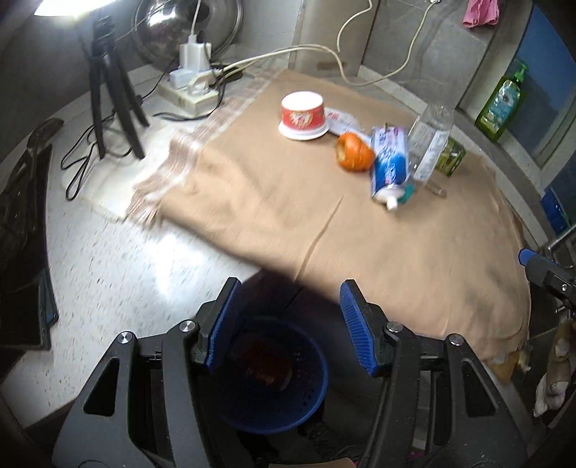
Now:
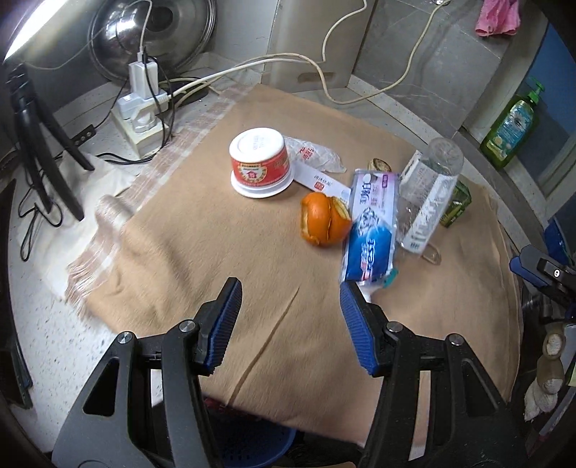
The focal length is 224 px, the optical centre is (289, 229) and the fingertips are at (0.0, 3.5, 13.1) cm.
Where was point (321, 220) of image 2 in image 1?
[354, 149]
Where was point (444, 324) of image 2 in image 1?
[456, 240]
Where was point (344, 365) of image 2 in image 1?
[386, 251]
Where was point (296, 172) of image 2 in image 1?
[330, 125]
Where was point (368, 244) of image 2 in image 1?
[390, 167]
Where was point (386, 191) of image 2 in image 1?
[398, 137]
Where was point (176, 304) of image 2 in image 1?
[250, 199]
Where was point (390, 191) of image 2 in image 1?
[401, 136]
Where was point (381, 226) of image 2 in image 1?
[397, 155]
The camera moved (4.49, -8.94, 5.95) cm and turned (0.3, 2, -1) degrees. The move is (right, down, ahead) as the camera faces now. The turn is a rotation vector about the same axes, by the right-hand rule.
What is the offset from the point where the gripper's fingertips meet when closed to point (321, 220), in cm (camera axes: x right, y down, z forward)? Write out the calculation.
In image 1: (354, 149)
Lens distortion: too large to triangulate
Depth by eye ≈ 19.9 cm
Right of the camera = (x − centre x) × depth ÷ focal length = (321 − 289) × 19.9 ÷ 224 = 2.8 cm
Down from the camera = (y − centre y) × depth ÷ focal length = (220 − 229) × 19.9 ÷ 224 = -0.8 cm
From the fingertips = (right, down, depth) − fingertips = (2.8, -0.8, 19.9) − (0.0, 3.5, 13.1) = (2.8, -4.3, 6.8) cm
Is that point where the fingertips would close? no
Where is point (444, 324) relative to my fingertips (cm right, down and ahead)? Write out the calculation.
In image 1: (456, 240)
Lens distortion: too large to triangulate
Depth by eye ≈ 19.2 cm
Right of the camera ≈ 17.7 cm
Down from the camera ≈ 10.8 cm
From the fingertips = (right, down, depth) − fingertips = (17.7, 10.8, 19.2) − (0.0, 3.5, 13.1) = (17.7, 7.3, 6.1) cm
Is that point where the fingertips would close? no
